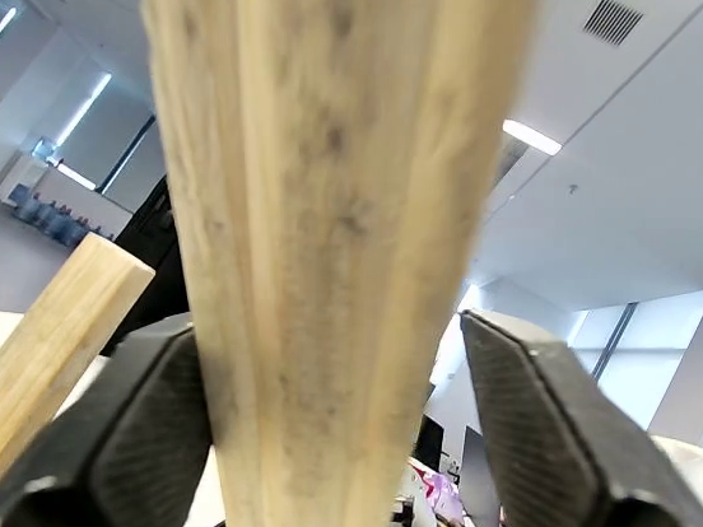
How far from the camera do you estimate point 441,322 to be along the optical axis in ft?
0.198

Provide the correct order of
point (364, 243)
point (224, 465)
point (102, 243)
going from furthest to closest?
point (102, 243) > point (224, 465) > point (364, 243)

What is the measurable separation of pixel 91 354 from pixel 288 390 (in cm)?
18.8

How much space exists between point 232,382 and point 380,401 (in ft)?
0.086

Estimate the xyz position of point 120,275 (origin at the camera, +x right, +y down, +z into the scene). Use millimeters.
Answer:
(-124, 7, 210)

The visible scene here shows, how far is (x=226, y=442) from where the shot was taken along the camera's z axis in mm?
76

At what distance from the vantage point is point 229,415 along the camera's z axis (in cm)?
7.1

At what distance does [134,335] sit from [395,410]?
5.1 cm

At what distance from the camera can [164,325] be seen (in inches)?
3.01

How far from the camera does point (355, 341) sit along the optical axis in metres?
0.060

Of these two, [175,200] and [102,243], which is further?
[102,243]

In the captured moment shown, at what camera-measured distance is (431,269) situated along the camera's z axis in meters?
0.056

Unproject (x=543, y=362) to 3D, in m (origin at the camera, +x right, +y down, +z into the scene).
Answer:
(0.033, 0.017, 0.064)

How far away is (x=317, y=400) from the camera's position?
65 millimetres

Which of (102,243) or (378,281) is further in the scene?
(102,243)

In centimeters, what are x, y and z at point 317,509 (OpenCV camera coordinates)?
(-0.7, 5.2, 7.7)

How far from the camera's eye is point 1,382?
0.184 metres

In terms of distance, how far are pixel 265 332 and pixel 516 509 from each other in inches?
2.09

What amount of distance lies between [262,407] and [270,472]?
18 millimetres

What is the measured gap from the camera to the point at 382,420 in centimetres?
6.8

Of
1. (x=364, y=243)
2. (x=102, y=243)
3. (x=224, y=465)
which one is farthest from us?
(x=102, y=243)

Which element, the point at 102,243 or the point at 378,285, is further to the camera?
the point at 102,243
